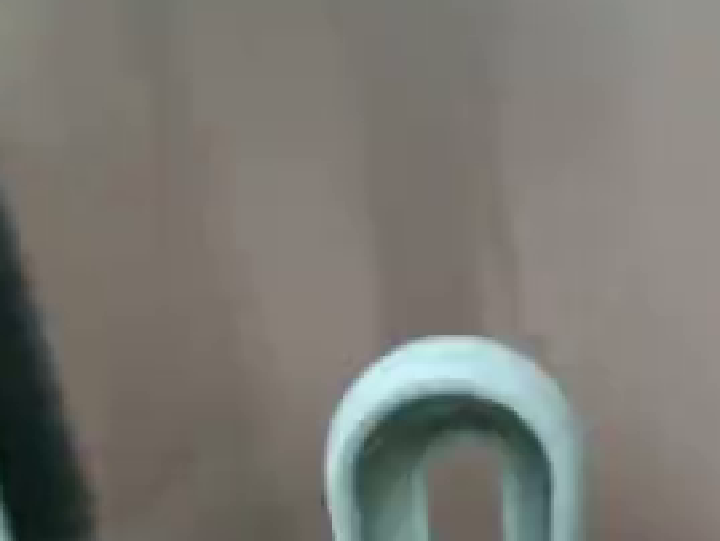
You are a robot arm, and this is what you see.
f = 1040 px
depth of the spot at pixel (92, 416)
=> approx. 35.5 cm
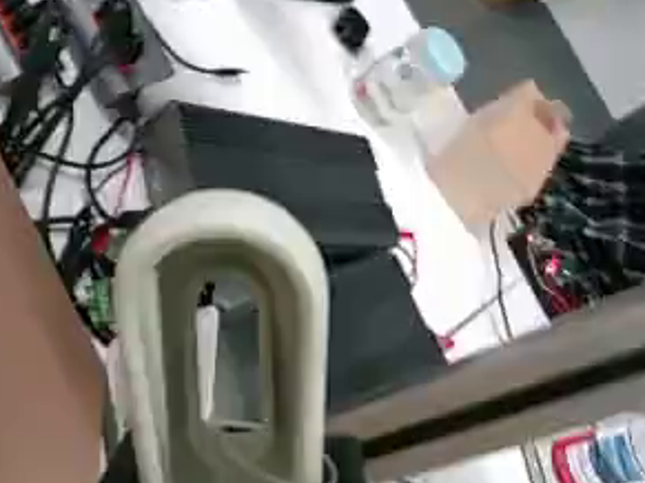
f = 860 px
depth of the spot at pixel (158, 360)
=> approx. 12.5 cm
